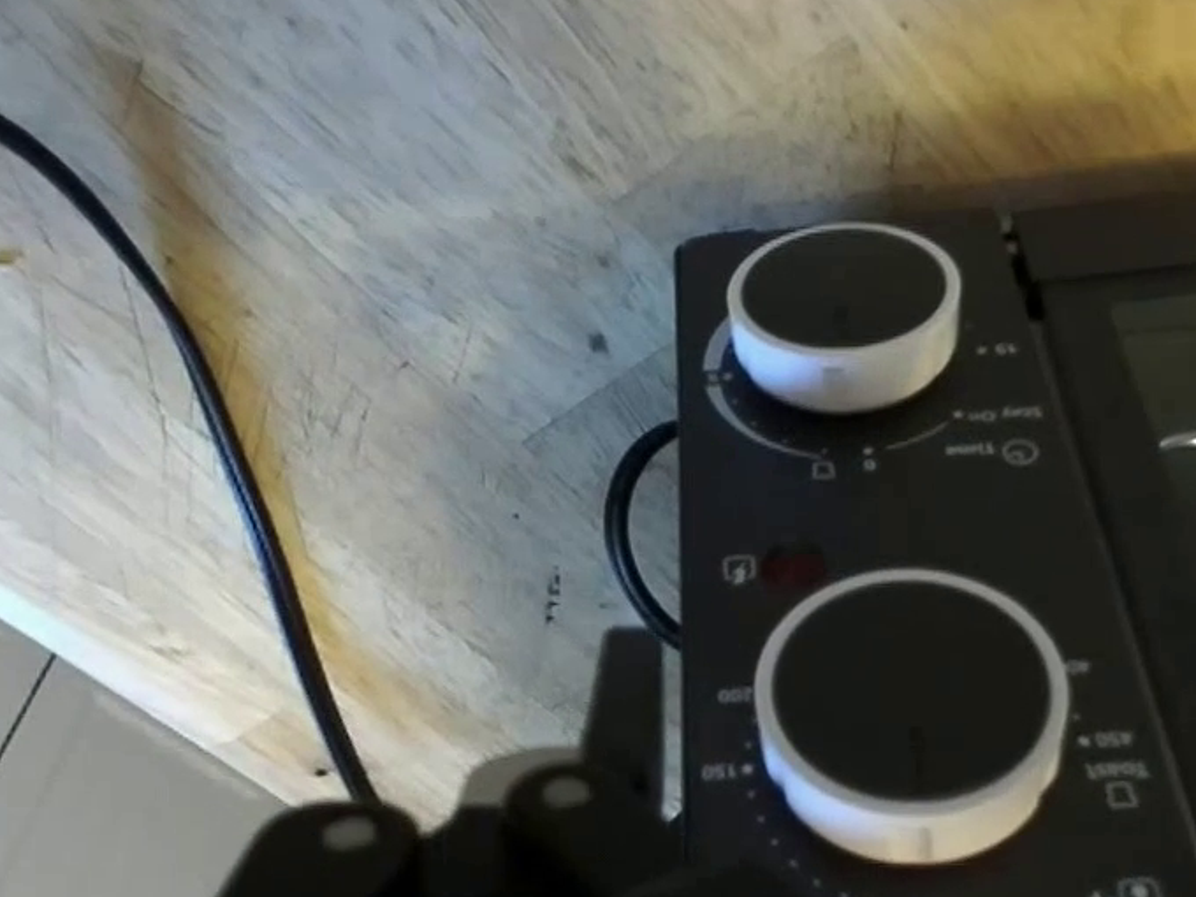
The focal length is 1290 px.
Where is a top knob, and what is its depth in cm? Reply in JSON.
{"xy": [846, 289], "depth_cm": 22.7}
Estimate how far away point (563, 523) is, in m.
0.362
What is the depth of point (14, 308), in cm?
31.9
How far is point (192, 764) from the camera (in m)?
1.577
